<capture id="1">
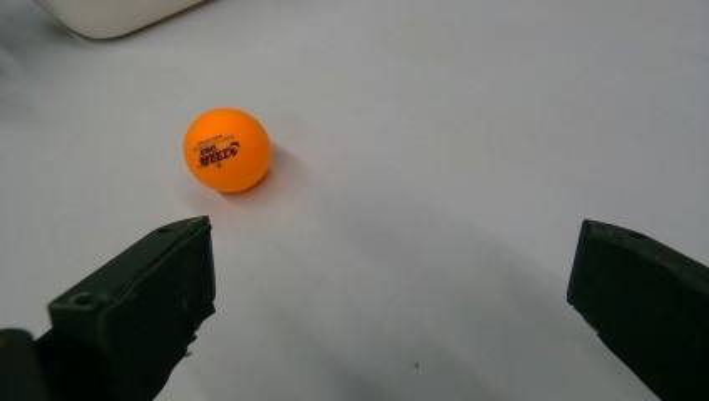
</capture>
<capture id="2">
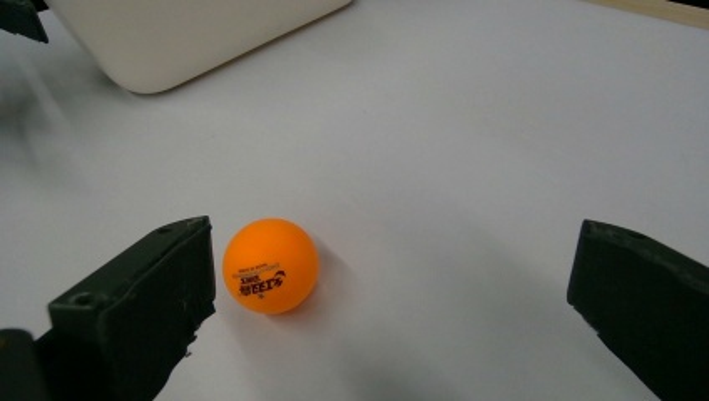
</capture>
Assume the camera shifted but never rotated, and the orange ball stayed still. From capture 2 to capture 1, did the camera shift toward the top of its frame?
no

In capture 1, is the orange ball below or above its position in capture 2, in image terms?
above

